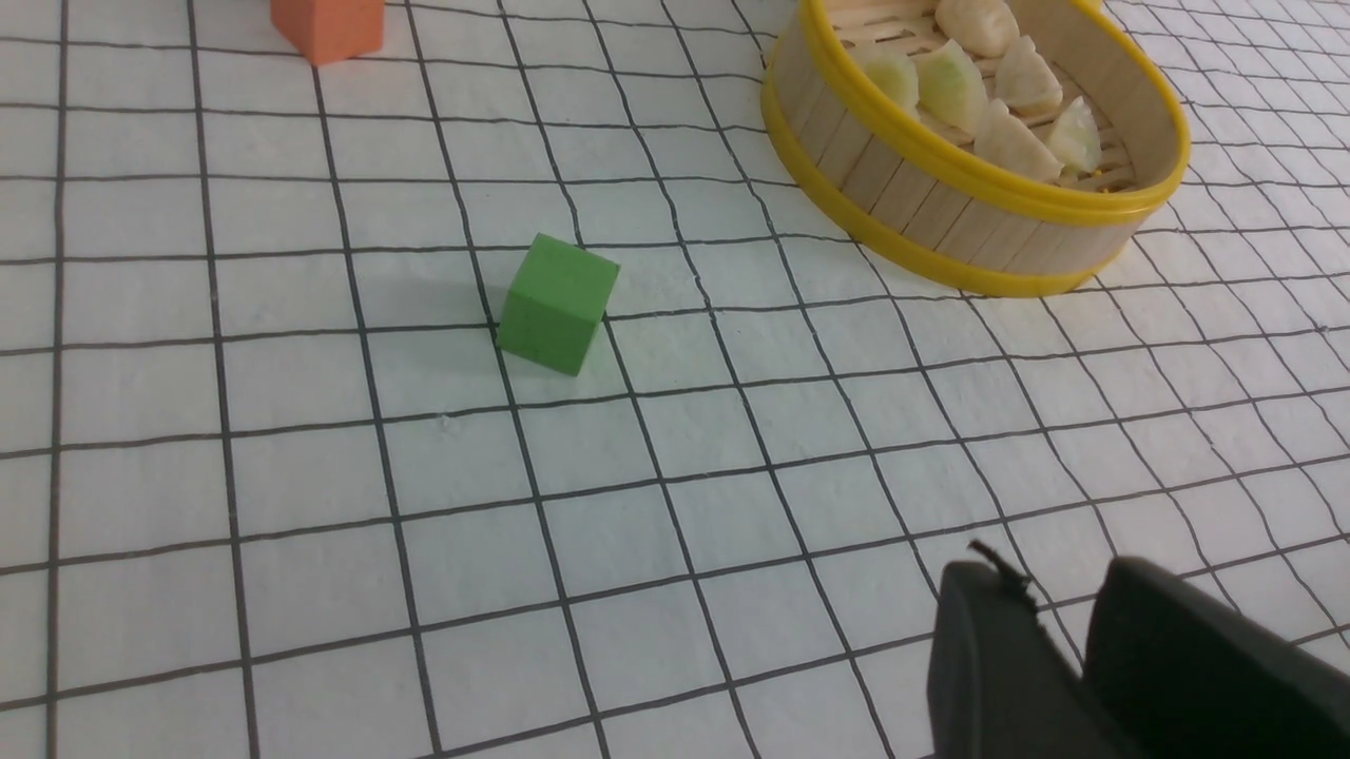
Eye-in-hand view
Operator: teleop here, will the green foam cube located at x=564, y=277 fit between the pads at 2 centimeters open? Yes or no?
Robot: no
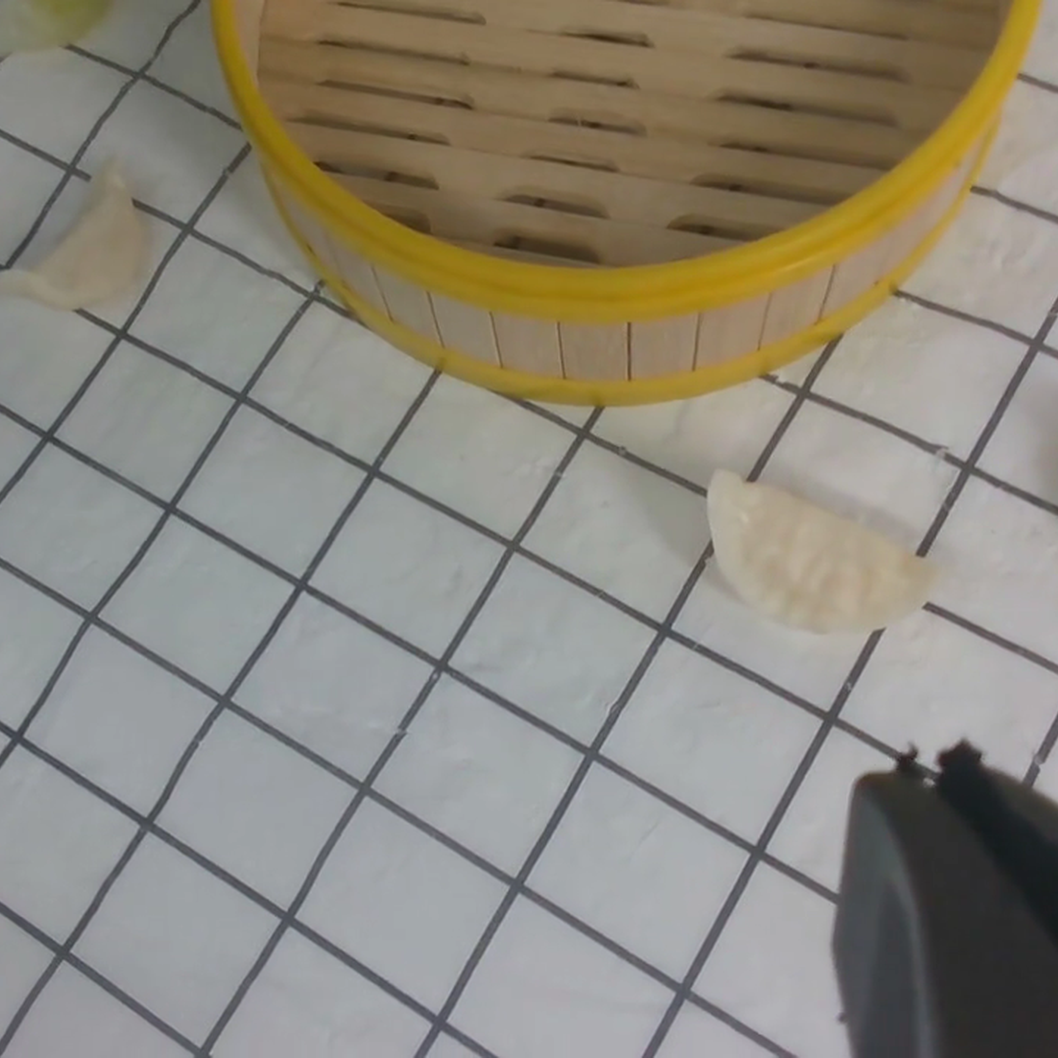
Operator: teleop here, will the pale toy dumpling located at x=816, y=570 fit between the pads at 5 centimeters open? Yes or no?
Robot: yes
